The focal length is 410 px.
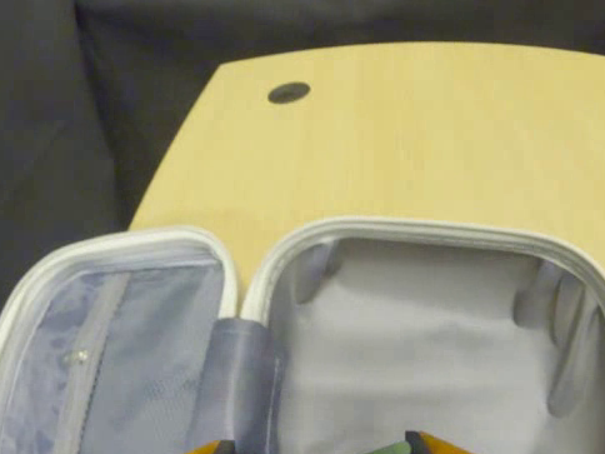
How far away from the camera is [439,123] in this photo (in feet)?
1.497

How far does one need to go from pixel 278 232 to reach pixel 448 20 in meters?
0.697

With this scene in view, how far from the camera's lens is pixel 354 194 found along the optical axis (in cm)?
40.0

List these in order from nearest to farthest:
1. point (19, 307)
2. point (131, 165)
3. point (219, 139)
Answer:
1. point (19, 307)
2. point (219, 139)
3. point (131, 165)

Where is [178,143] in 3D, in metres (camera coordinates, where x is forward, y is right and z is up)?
(0.539, -0.177, 0.140)

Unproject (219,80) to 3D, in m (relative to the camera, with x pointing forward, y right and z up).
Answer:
(0.660, -0.149, 0.302)

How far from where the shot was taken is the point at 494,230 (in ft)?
0.780

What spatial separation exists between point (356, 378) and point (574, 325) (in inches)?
6.22

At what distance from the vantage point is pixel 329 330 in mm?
285

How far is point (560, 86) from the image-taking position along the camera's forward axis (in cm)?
47.7

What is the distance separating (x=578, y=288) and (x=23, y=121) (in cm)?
100.9

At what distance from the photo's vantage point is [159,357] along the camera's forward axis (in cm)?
25.2

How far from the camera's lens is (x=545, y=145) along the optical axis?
1.306ft

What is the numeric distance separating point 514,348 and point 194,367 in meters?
0.226

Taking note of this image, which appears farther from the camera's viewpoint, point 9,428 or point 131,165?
point 131,165

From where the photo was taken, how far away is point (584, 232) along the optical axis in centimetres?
31.3

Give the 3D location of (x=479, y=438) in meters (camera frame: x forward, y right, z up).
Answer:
(0.204, 0.116, -0.153)

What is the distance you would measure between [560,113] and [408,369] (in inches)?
17.45

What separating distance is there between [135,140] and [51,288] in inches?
35.61

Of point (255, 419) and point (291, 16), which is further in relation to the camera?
point (291, 16)

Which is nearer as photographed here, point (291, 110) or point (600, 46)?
point (291, 110)

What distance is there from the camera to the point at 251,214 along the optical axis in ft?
1.338

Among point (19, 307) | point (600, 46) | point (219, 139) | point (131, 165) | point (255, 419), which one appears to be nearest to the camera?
point (255, 419)
